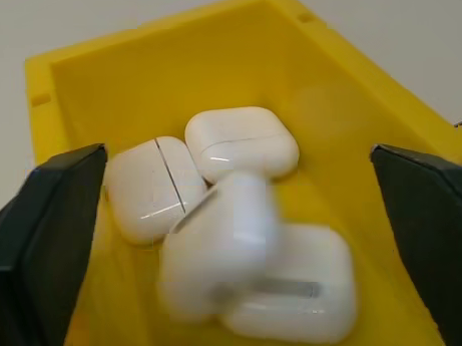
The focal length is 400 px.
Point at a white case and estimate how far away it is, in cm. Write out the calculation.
Pixel: (240, 137)
Edge pixels: (188, 148), (294, 139)
Size in pixels = sqrt((294 - 188)**2 + (148 - 139)**2) = 106 px
Physical size ~ 5.0 cm
Distance = focal length * physical size / size in pixels = 400 * 5.0 / 106 = 18.9 cm
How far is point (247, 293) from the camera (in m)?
0.133
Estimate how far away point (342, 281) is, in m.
0.136
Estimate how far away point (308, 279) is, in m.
0.136
